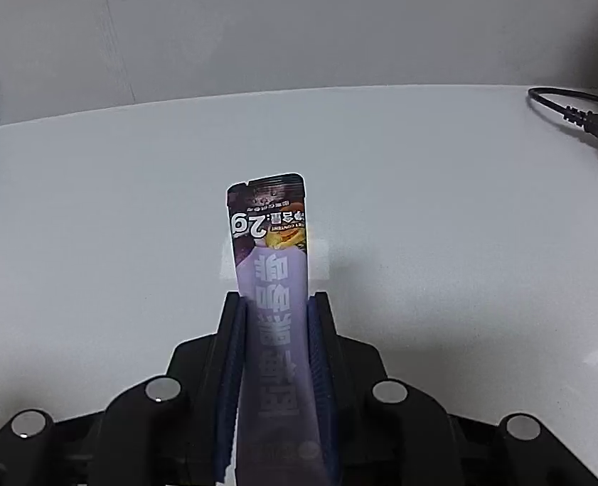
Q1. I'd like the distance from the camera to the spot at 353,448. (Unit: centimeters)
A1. 7.2 cm.

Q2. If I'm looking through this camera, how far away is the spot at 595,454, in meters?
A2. 0.169 m.

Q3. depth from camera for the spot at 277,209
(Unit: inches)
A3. 5.7 in.

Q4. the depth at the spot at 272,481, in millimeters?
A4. 105 mm.

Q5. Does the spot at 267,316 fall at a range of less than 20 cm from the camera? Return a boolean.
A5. True

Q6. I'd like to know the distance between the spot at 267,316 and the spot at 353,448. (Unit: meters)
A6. 0.059 m.

